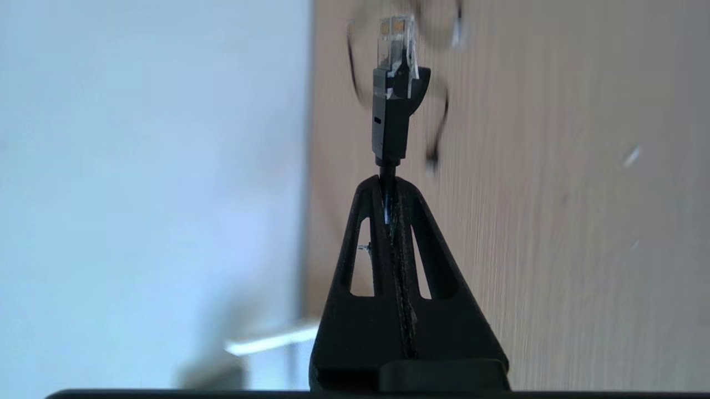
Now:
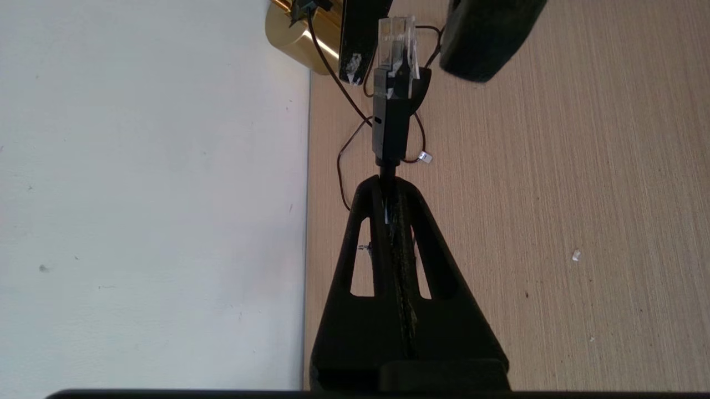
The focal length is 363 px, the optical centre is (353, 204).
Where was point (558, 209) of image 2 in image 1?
[612, 103]
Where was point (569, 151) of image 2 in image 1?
[640, 32]
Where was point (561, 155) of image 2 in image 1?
[627, 39]
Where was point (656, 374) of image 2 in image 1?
[689, 279]
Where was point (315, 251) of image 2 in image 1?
[321, 147]
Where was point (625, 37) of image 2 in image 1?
out of view
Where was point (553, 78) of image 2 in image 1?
out of view
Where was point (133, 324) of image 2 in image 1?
[126, 209]
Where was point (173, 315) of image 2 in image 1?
[171, 203]
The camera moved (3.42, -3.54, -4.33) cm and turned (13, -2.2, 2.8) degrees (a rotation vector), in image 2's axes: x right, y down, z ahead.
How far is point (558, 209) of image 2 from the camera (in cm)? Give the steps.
Match in image 1: (612, 103)
Lens distortion: small
Corrected for the turn = (612, 103) rotated by (-13, 2.2, -2.8) degrees = (619, 174)
Disparity in x = 619 - 558 = 61 px
Pixels from centre = 619 - 353 = 266 px
Depth = (focal length · move right - pixels from centre · move ahead) / disparity = (363 · 3.42 - 266 · (-4.33)) / 61 = (1241.46 - (-1151.78)) / 61 = 2393.24 / 61 = 39.2 cm
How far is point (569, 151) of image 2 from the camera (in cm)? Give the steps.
Match in image 1: (640, 32)
Lens distortion: small
Corrected for the turn = (640, 32) rotated by (-13, 2.2, -2.8) degrees = (632, 108)
Disparity in x = 632 - 569 = 63 px
Pixels from centre = 632 - 353 = 279 px
Depth = (focal length · move right - pixels from centre · move ahead) / disparity = (363 · 3.42 - 279 · (-4.33)) / 63 = (1241.46 - (-1208.07)) / 63 = 2449.53 / 63 = 38.9 cm
